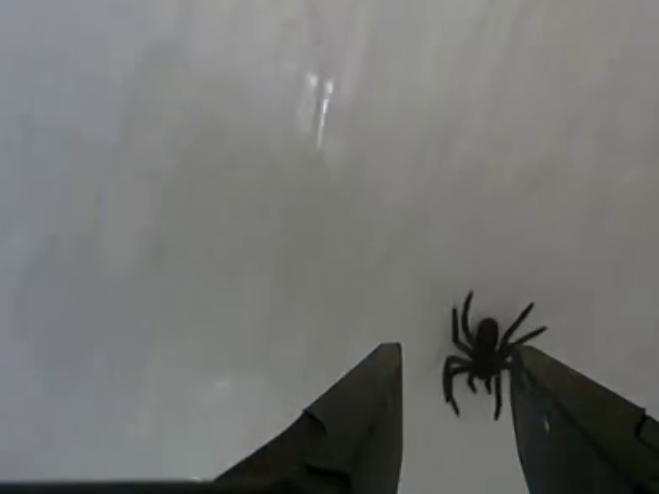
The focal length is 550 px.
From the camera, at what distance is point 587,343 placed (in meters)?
0.152

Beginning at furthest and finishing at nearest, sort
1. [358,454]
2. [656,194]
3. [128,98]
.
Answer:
1. [656,194]
2. [128,98]
3. [358,454]

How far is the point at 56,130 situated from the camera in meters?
0.122

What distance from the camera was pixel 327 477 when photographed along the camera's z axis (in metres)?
0.057

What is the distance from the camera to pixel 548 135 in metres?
0.141

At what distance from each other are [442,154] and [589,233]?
50 millimetres

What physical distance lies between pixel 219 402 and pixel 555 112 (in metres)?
0.114

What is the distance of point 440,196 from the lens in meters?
0.138

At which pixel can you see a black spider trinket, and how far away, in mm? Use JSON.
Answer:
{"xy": [484, 356], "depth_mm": 146}

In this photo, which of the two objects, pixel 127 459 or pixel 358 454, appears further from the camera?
pixel 127 459

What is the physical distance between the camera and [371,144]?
0.437ft

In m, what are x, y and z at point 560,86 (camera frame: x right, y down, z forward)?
(0.062, -0.043, 0.140)

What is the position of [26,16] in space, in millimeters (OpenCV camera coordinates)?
(-58, -45, 118)

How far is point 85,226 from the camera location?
12.5 cm

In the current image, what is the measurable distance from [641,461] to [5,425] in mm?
127

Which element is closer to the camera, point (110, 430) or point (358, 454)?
point (358, 454)

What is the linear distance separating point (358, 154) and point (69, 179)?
62 millimetres

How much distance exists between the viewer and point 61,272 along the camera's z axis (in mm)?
125
